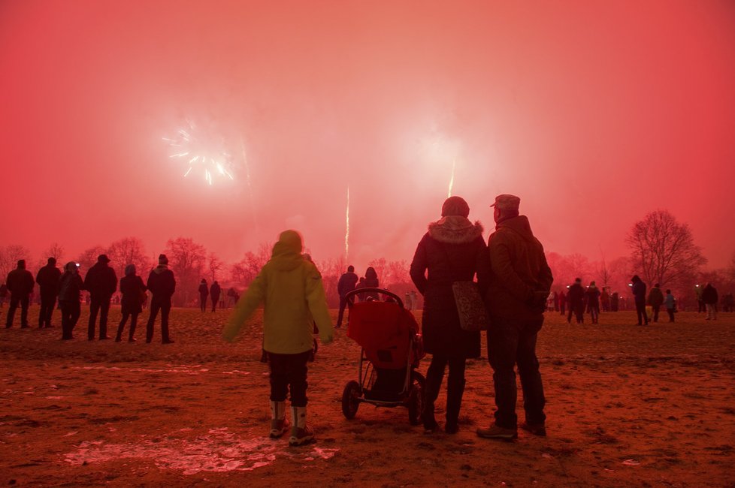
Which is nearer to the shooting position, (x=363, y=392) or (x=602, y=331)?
(x=363, y=392)

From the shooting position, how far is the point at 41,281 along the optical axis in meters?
16.1

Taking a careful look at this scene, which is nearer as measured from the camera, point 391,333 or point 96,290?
point 391,333

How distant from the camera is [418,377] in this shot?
5.38m

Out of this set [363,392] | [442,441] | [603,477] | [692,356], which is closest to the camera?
[603,477]

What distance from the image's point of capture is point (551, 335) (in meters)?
17.2

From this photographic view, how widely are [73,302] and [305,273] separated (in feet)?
41.1

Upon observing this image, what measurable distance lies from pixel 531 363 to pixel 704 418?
217 centimetres

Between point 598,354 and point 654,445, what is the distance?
7.59 m

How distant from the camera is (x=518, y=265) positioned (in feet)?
15.7

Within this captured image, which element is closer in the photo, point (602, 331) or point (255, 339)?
point (255, 339)

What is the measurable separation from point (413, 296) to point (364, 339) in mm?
42203

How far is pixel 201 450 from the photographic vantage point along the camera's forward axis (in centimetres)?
421

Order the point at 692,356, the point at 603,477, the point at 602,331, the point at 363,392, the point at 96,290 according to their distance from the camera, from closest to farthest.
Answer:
the point at 603,477 < the point at 363,392 < the point at 692,356 < the point at 96,290 < the point at 602,331

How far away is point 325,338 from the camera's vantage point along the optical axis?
443cm

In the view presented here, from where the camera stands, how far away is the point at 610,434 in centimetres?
477

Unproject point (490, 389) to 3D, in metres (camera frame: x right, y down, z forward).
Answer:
(1.75, 2.08, 7.18)

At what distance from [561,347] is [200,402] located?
10.0m

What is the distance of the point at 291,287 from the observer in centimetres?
472

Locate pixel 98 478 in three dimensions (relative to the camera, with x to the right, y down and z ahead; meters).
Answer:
(-1.88, 1.64, 3.50)

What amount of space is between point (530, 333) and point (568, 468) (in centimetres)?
133

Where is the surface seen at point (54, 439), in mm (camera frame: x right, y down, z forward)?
(-2774, 1735, 4453)

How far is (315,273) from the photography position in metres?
4.77
